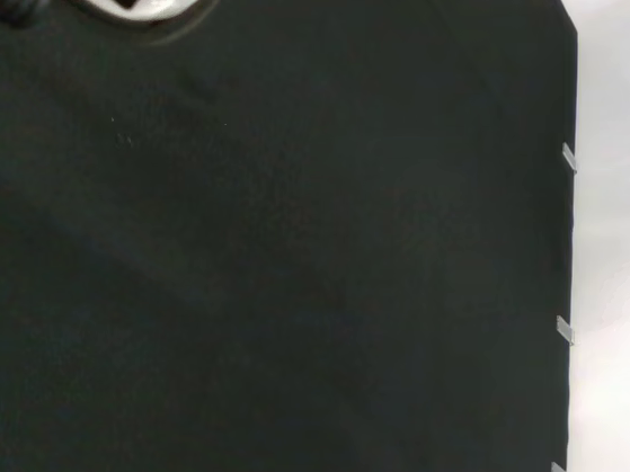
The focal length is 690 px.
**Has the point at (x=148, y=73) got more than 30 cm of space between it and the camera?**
yes

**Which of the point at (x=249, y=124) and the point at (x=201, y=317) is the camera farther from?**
the point at (x=249, y=124)

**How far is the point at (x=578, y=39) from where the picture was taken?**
approximately 107.1 cm

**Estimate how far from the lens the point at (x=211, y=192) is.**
approximately 40.2 cm

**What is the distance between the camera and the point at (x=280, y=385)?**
approximately 41.9 cm

